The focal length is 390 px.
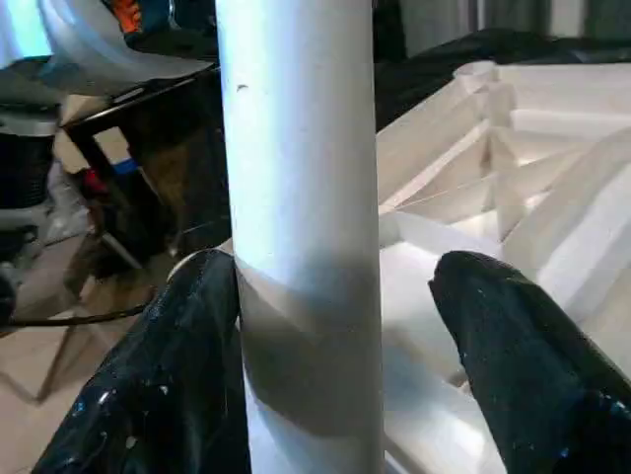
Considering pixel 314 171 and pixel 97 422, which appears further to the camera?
pixel 314 171

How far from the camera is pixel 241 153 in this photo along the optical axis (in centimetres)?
8.7

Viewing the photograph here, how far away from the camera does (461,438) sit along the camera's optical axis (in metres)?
0.208

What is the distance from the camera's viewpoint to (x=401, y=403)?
0.759 feet

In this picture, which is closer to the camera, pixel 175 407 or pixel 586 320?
pixel 175 407

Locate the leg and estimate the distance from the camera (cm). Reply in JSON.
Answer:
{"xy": [297, 197], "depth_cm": 8.3}

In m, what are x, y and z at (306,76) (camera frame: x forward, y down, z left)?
(0.080, -0.034, 0.002)

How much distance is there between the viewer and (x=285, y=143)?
82mm

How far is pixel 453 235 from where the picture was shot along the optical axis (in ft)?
1.112

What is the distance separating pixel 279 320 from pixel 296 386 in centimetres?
1.6

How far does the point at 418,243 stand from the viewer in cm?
35.5

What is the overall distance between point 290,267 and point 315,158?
24 millimetres

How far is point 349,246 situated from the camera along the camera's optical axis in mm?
87

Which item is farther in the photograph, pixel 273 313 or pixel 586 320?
pixel 586 320

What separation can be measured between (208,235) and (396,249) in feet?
0.740

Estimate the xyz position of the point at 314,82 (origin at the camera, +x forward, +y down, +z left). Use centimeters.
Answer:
(8.0, -3.3, 0.0)

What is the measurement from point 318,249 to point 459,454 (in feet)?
0.586

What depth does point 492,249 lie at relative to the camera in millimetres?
313
